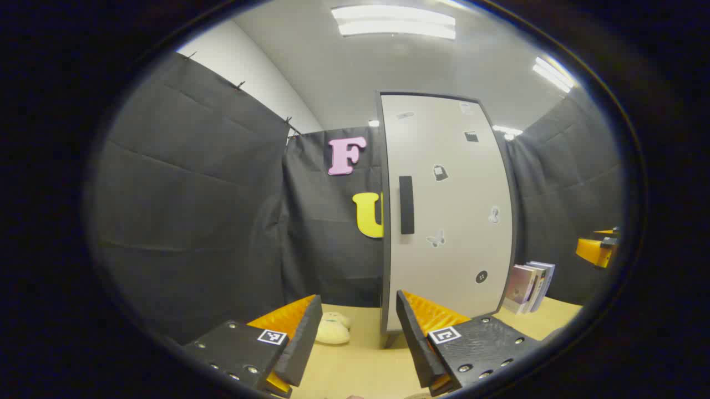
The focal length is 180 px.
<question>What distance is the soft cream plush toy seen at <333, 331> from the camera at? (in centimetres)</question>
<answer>Its depth is about 44.5 cm.</answer>
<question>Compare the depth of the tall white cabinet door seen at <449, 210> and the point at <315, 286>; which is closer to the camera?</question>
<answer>The nearer one is the tall white cabinet door seen at <449, 210>.</answer>
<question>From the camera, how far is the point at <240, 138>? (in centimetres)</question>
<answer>Roughly 84.9 cm.</answer>
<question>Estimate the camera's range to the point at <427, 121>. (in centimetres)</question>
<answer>Maybe 48.2 cm.</answer>
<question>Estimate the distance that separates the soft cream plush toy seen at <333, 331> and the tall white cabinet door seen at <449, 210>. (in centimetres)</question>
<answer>Roughly 57.3 cm.</answer>
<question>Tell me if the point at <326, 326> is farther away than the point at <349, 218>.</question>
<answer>nope</answer>
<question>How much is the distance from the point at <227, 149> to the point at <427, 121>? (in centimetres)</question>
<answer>Roughly 97.1 cm in a straight line.</answer>
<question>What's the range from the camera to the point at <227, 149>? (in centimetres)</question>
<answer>Around 75.6 cm.</answer>
